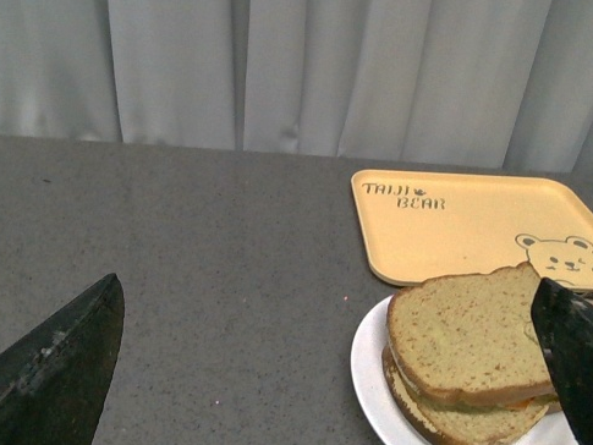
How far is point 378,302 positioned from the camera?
497 millimetres

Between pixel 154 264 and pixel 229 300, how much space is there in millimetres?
97

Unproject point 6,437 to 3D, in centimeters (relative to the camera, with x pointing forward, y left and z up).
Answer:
(6.4, 3.8, -2.8)

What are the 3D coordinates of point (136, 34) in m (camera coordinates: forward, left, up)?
(0.634, 0.214, 0.251)

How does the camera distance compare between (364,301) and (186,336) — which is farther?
(364,301)

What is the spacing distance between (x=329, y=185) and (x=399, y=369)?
346 mm

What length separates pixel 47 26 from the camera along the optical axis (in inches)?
24.29

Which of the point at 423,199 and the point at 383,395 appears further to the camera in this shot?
the point at 423,199

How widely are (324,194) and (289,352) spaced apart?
27.3 cm

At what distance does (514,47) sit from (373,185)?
259mm

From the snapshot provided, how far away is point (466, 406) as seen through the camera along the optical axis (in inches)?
14.58

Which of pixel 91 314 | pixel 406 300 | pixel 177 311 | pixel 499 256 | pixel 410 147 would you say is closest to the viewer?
pixel 91 314

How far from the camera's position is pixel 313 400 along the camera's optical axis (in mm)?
398

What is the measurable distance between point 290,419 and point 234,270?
7.11 inches

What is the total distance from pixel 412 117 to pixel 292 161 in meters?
0.19

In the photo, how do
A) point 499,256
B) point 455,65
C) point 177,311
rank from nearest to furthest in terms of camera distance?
point 177,311
point 499,256
point 455,65

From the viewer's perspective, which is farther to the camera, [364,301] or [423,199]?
[423,199]

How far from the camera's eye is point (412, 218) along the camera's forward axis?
0.62 m

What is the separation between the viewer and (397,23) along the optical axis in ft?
2.03

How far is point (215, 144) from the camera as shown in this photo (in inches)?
29.05

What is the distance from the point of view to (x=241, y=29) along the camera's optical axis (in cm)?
64.5

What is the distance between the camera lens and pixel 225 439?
0.37 metres

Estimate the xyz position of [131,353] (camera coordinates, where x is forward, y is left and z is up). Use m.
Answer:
(0.421, 0.143, -0.114)
